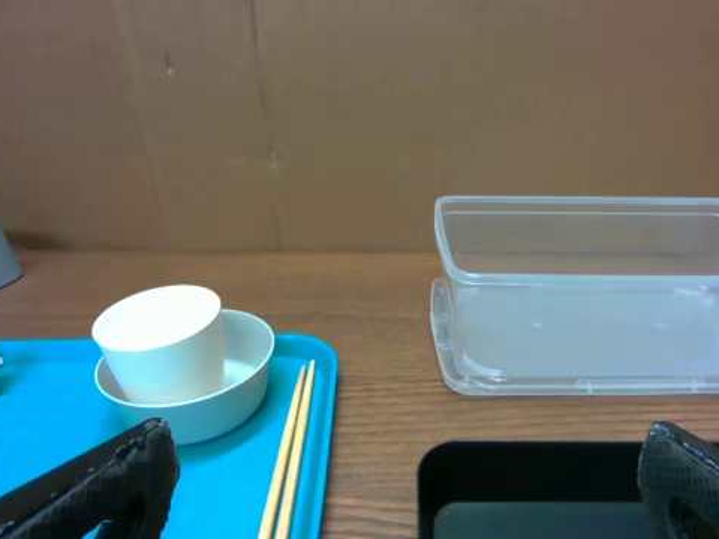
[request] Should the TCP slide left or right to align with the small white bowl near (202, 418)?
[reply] Should be left.
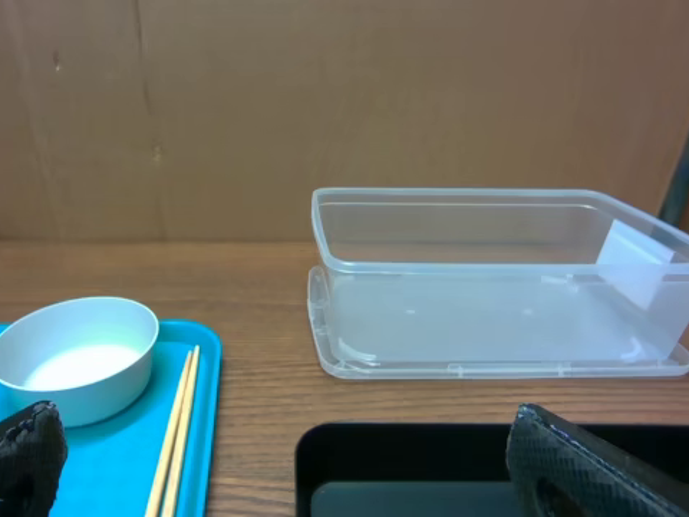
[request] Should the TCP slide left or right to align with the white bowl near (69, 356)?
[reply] Should be left.
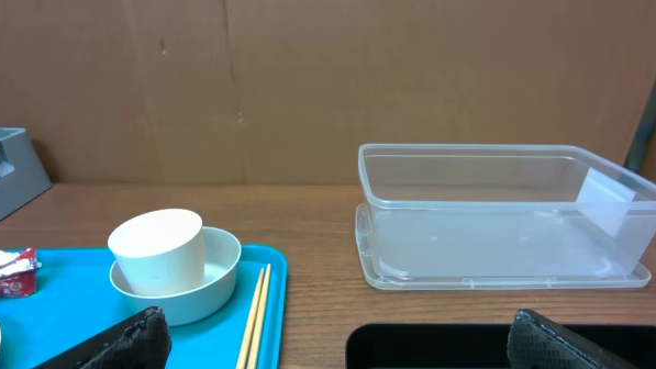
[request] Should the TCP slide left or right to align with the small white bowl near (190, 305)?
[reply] Should be left.
